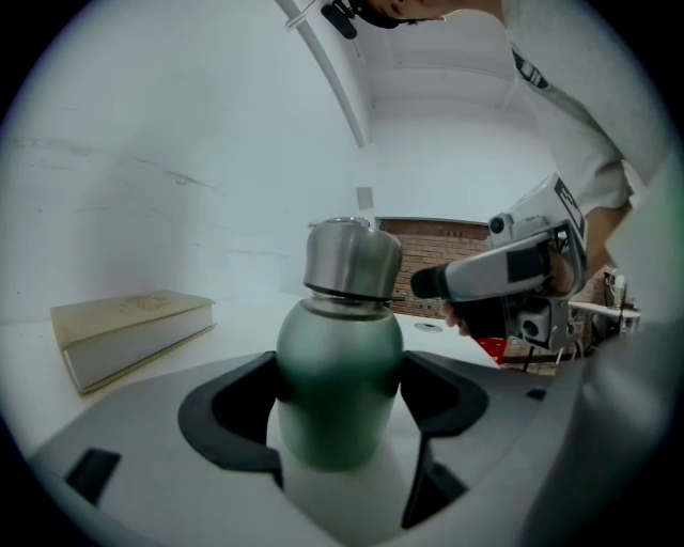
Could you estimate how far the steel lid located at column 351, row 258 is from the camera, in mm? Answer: 84 mm.
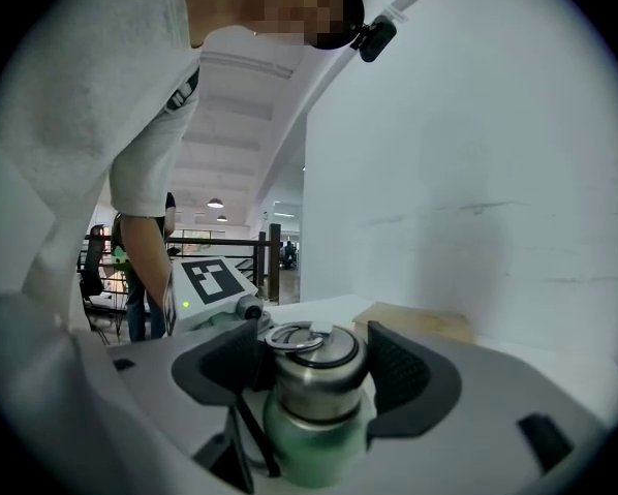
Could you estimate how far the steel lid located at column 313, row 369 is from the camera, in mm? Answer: 62 mm.
